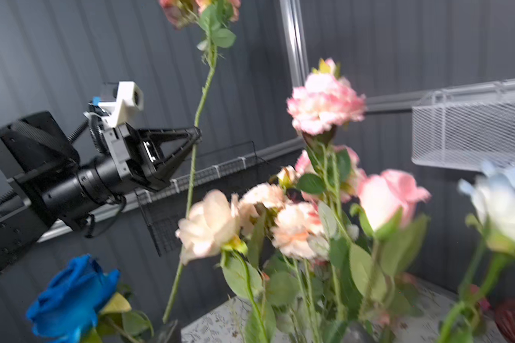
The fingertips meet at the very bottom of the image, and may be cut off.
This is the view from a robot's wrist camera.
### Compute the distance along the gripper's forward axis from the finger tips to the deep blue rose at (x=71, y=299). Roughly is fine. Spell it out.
seventy-four millimetres

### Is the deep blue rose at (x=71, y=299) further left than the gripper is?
yep

